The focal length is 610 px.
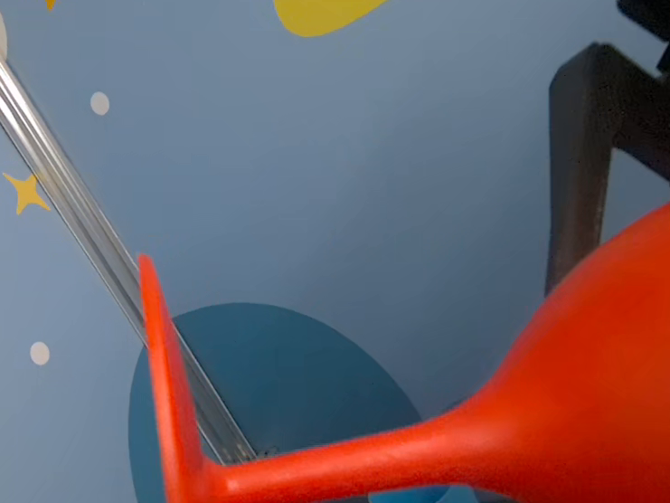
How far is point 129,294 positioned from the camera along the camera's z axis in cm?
74.3

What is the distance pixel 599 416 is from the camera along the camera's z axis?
0.098m

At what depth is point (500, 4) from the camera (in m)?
0.568

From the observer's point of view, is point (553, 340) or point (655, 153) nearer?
point (553, 340)

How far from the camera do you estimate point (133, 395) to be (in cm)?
71.4

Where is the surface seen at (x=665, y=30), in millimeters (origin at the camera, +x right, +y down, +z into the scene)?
(80, -52, 180)

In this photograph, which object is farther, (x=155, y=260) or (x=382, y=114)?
(x=155, y=260)

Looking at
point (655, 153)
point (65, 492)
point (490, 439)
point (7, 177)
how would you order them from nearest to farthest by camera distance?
point (490, 439), point (655, 153), point (65, 492), point (7, 177)

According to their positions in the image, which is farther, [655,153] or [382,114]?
[382,114]

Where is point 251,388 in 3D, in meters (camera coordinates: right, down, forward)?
(-0.115, 0.173, 0.796)

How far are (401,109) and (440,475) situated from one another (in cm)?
54.5

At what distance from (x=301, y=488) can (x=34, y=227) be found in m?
0.673

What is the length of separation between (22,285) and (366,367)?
41.1 cm

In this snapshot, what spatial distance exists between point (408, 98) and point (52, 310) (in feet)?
1.428

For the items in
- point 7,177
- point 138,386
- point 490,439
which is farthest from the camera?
point 138,386

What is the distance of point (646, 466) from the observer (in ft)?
0.317

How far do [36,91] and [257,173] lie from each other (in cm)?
28.6

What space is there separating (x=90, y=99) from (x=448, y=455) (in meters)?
0.676

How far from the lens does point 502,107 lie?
0.601 m

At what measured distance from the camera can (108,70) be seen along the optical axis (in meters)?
0.652

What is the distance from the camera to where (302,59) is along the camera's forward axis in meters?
0.613

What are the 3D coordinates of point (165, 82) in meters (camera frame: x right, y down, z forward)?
(-0.188, -0.168, 0.646)

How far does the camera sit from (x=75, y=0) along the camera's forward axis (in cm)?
62.8
